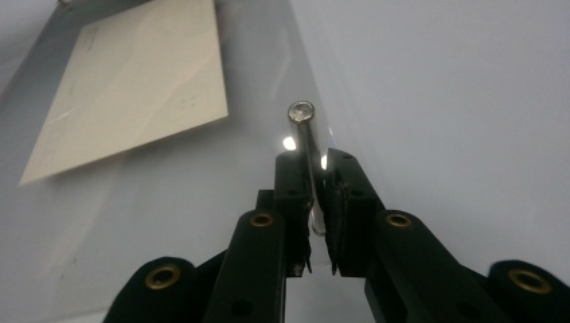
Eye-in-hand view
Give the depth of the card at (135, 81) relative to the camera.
It's about 242 millimeters away.
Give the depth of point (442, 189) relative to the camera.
It's about 159 millimeters away.
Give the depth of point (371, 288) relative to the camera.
It's about 74 millimeters away.
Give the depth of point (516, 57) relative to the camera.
It's about 204 millimeters away.
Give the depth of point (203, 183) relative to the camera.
It's about 179 millimeters away.
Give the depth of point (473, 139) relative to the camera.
It's about 173 millimeters away.
